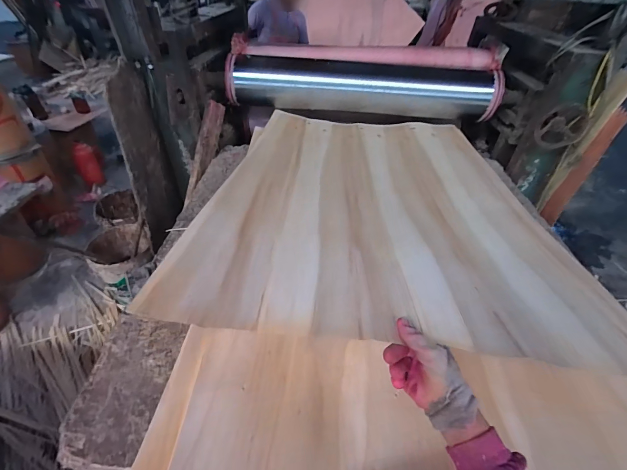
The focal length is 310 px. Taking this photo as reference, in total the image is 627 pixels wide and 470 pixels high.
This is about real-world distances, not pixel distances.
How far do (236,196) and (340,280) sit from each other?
36.9 cm

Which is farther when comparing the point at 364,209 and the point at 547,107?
the point at 547,107

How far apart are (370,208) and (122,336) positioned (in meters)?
0.68

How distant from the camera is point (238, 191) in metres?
0.78

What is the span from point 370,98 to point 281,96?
420mm

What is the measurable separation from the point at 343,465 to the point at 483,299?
356 mm

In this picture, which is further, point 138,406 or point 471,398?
point 138,406

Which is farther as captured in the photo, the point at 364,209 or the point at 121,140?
the point at 121,140

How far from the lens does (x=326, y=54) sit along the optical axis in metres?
1.39

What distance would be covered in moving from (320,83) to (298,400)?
1231mm

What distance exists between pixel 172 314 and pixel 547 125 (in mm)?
1362

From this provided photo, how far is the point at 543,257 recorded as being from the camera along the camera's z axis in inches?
27.07

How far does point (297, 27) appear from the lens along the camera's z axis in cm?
230.6

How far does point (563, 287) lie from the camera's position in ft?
1.98

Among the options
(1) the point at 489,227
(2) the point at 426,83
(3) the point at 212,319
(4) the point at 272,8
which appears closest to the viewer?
(3) the point at 212,319

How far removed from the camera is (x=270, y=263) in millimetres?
562

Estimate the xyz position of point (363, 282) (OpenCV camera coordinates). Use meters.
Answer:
(0.087, 0.083, 0.531)

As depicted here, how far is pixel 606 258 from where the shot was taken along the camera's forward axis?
82.35 inches

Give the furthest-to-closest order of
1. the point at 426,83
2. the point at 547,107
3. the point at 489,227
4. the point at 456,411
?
the point at 426,83 > the point at 547,107 > the point at 489,227 > the point at 456,411

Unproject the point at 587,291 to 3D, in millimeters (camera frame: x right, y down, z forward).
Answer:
(535, 111, 599)

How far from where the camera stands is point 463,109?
4.524 feet

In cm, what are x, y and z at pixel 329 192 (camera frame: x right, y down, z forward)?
(4.6, -12.1, 88.0)

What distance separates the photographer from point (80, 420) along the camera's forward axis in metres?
0.57
